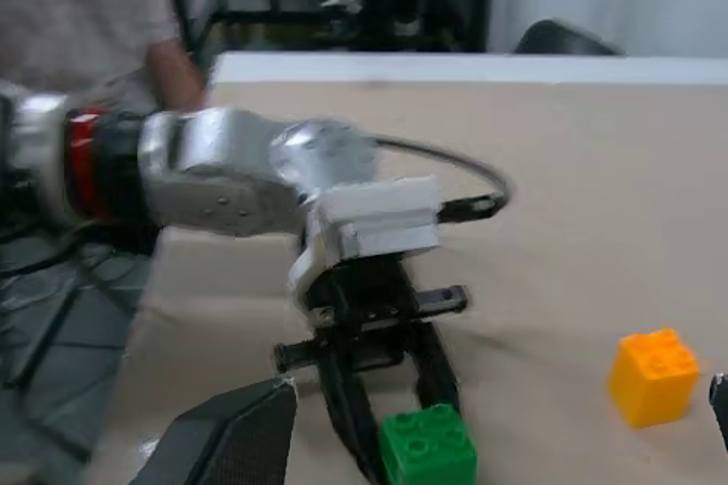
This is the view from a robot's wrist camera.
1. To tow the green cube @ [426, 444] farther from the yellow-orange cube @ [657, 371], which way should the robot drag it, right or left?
Left
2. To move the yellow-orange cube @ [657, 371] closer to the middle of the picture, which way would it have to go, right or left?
Left
